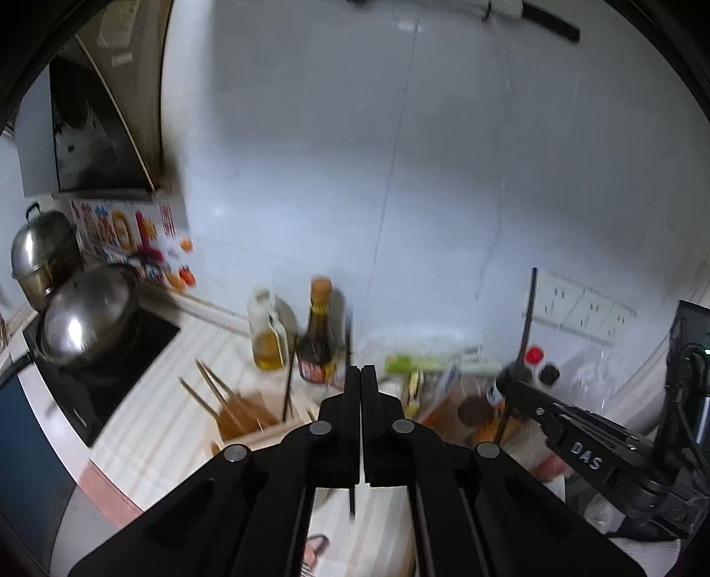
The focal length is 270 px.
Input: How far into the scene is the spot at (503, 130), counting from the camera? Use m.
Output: 0.245 meters.
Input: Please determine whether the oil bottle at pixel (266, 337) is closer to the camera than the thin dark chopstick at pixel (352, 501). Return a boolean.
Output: false
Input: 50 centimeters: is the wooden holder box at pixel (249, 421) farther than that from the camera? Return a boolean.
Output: false
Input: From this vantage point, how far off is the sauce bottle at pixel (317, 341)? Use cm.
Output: It's 46.5 centimeters away.
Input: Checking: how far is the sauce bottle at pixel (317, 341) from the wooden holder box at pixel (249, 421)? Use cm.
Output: About 20.7 centimeters apart.
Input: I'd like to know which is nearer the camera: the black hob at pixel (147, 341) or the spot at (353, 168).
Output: The spot at (353, 168) is closer to the camera.
